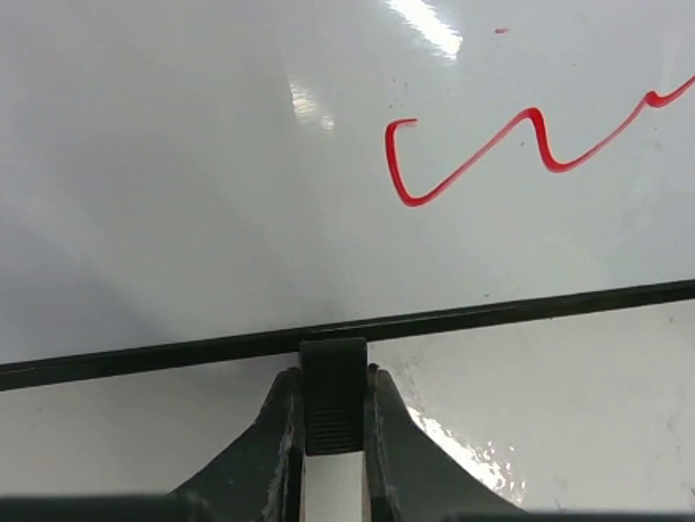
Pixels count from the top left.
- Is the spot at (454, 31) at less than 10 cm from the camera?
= No.
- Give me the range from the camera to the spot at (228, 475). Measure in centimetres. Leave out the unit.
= 8.5
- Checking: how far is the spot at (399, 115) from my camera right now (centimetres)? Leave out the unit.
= 16.7
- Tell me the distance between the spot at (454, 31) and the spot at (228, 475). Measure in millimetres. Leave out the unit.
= 135
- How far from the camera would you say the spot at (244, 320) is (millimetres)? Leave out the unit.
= 151
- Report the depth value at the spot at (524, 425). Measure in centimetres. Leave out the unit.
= 17.0
